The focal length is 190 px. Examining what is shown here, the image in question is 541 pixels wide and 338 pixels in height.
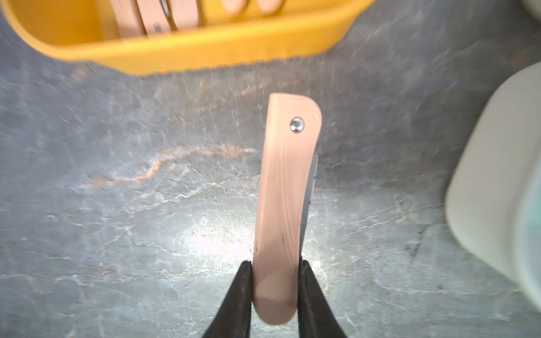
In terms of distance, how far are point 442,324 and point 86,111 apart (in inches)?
14.83

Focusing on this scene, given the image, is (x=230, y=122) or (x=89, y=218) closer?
(x=230, y=122)

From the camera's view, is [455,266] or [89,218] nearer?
[455,266]

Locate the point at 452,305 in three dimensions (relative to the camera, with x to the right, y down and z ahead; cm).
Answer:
(15.7, 11.0, 16.8)

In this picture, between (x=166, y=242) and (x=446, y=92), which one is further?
(x=166, y=242)

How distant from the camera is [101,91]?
0.607ft

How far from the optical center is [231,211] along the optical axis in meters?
0.18

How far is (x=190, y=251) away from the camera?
187 millimetres

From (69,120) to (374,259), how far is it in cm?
31.6

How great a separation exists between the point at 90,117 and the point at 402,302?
33.4 cm

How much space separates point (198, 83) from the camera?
0.574 feet

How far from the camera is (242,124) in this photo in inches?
6.83

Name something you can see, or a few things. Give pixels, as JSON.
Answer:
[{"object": "sixth peach knife", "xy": [285, 204]}]

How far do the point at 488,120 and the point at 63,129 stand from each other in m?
0.39

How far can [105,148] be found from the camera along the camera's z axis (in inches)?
7.43

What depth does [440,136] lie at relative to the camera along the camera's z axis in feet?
0.52

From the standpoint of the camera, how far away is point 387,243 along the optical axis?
0.17m

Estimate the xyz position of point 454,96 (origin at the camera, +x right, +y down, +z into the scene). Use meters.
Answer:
(0.150, -0.055, 0.156)
